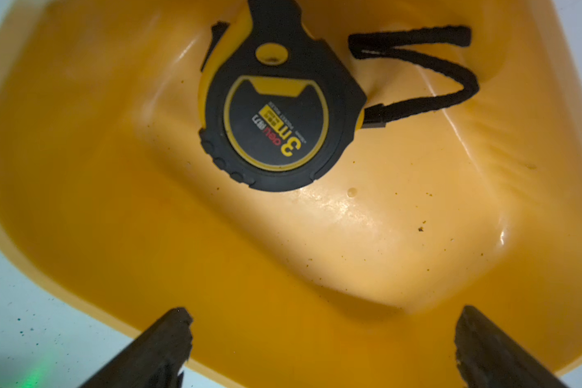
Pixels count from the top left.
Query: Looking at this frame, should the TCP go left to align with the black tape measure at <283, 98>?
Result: yes
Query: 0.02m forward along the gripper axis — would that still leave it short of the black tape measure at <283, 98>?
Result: yes
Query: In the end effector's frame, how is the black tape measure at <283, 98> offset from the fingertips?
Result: left by 0.016m, then up by 0.062m, then forward by 0.041m
